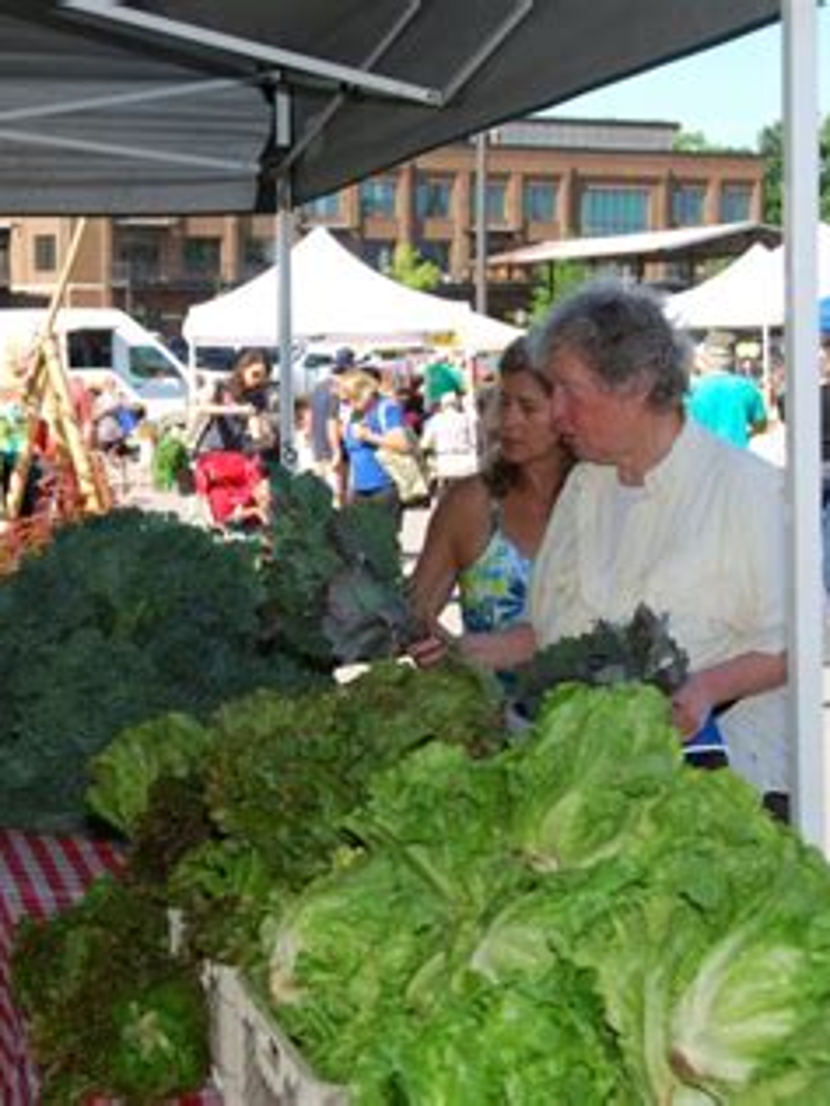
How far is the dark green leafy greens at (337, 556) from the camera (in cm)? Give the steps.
Endpoints: (317, 477), (317, 668)
Physical span ≈ 33.3 cm
Span in the image = 668 − 477 = 191 px
Focal length ≈ 2030 px
Depth = focal length × physical span ÷ span in the image = 2030 × 33.3 ÷ 191 = 353.9 cm
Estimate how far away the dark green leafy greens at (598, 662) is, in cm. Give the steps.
Endpoints: (510, 683), (685, 654)
Physical span ≈ 27.0 cm
Span in the image = √((685 − 510)² + (683 − 654)²) = 177 px
Depth = focal length × physical span ÷ span in the image = 2030 × 27.0 ÷ 177 = 309.7 cm
